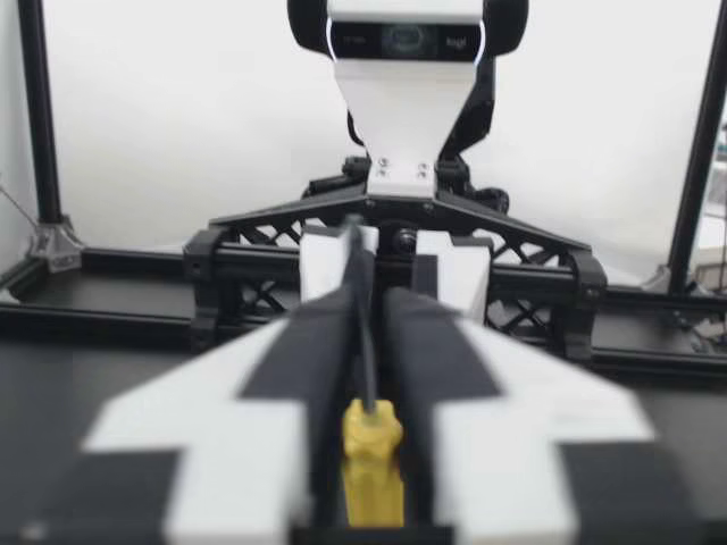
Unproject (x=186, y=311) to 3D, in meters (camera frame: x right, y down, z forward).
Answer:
(-0.205, 0.044, 0.747)

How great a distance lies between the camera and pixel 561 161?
34.37 inches

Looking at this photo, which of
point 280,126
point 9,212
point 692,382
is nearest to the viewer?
point 692,382

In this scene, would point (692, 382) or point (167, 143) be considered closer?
point (692, 382)

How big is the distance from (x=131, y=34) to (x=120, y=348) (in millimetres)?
367

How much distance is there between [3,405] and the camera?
571 mm

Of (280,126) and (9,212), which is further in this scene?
(280,126)

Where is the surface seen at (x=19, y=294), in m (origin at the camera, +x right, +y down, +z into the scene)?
(-0.383, 0.027, 0.758)

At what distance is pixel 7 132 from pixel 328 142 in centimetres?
35.9

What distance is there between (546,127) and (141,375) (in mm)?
535

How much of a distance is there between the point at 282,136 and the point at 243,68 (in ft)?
0.305

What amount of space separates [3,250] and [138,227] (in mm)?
165

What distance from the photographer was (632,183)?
85.3cm

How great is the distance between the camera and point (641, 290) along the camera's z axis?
32.76 inches

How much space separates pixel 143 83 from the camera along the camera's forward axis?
0.834 meters

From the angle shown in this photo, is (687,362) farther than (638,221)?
No

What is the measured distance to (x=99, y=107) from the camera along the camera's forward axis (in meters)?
0.831

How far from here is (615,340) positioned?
2.432 feet

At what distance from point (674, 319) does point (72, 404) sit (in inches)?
23.95

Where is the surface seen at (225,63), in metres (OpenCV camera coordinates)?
(-0.187, -0.241, 0.846)

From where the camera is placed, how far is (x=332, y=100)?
889mm

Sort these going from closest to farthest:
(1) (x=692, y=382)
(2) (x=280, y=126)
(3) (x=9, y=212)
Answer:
(1) (x=692, y=382), (3) (x=9, y=212), (2) (x=280, y=126)

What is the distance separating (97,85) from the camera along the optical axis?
82.1 centimetres
